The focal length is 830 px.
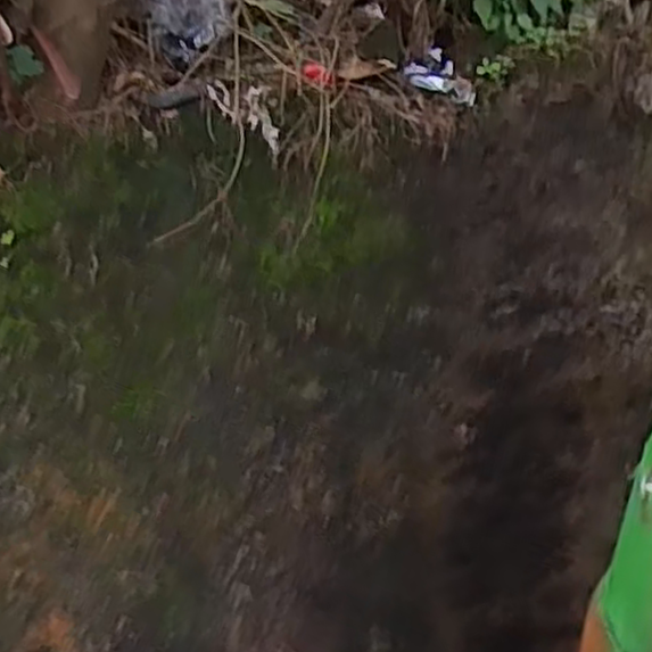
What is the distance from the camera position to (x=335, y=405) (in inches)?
52.19

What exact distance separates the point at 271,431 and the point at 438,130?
0.524m

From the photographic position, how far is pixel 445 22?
4.485ft

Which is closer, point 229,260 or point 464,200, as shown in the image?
point 229,260

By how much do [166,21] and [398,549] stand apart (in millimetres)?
943

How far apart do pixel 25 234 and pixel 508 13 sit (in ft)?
2.729

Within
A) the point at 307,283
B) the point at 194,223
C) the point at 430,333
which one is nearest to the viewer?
the point at 194,223

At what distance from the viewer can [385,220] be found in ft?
4.226

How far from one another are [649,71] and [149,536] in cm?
110.9

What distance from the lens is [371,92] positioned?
1251 millimetres

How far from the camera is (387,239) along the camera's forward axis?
129.9 cm

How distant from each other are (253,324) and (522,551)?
77.4 centimetres

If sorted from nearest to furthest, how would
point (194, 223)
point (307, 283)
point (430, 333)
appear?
point (194, 223) → point (307, 283) → point (430, 333)

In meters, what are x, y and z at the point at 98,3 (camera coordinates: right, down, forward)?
(-0.293, -0.412, 1.075)

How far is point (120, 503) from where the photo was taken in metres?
1.179

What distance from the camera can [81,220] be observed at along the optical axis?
42.06 inches

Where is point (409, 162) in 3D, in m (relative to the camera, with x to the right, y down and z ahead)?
(0.123, -0.245, 1.282)

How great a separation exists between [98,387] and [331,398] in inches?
14.86

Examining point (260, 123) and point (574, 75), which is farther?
point (574, 75)

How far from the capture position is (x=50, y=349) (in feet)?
3.562

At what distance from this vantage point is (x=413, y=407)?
140.7cm

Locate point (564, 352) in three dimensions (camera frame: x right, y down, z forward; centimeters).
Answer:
(42.9, 4.9, 153.9)

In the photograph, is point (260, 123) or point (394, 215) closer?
point (260, 123)
